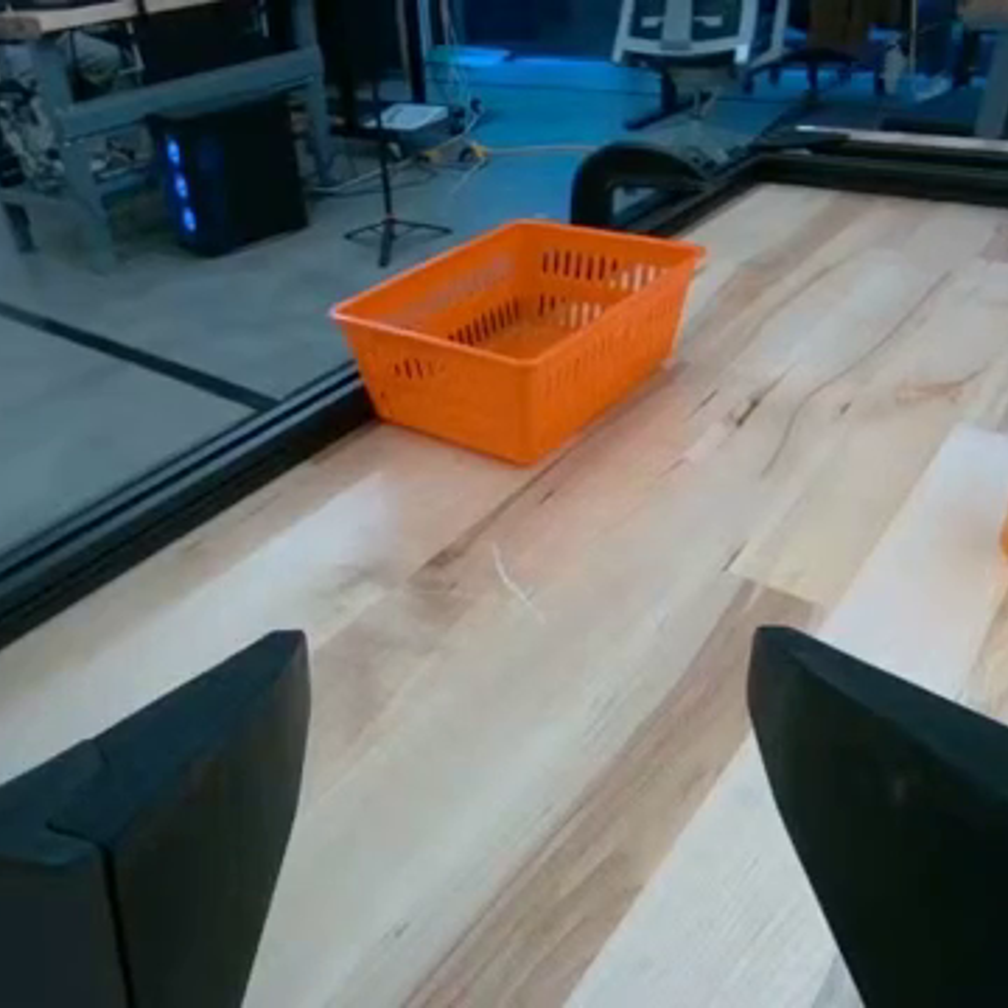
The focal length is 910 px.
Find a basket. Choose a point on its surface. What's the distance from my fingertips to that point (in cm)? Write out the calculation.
Where the fingertips would meet: at (538, 674), depth ≈ 11.0 cm
Basket: at (519, 331), depth ≈ 49.4 cm
Ahead = object depth − fingertip depth = 49.4 − 11.0 = 38.4 cm
Right of the fingertips ≈ 2.5 cm
Down from the fingertips ≈ -11.9 cm
Straight-line distance = √(ahead² + right² + down²) = √(38.4² + 2.5² + (-11.9)²) = 40.3 cm
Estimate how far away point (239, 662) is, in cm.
9.6
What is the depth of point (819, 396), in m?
0.421
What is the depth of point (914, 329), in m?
0.472
